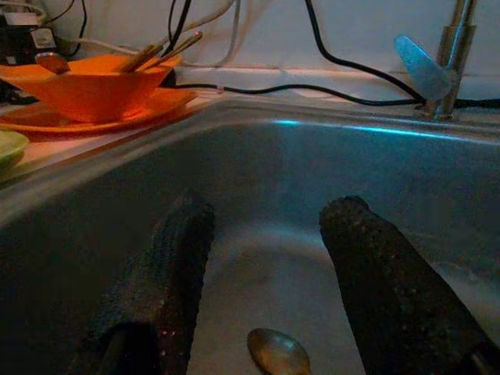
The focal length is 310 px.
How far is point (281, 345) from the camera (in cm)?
29.6
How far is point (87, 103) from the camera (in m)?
0.33
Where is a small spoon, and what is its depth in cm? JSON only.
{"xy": [280, 352], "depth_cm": 29.1}
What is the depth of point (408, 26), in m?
0.34
